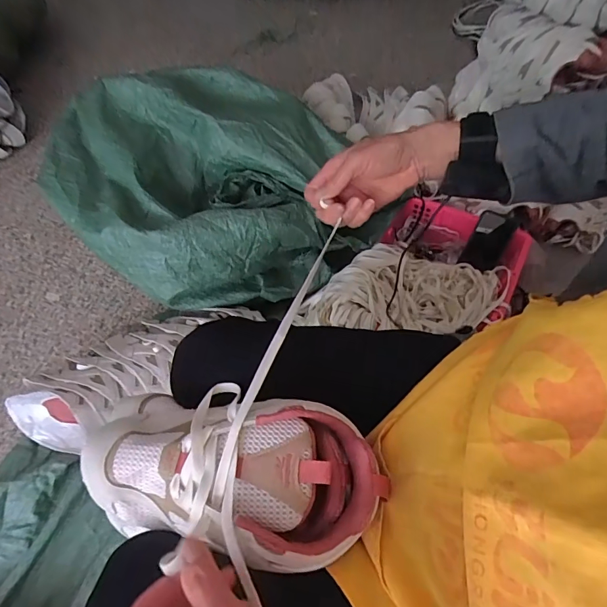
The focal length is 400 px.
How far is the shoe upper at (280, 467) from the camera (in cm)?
33.1
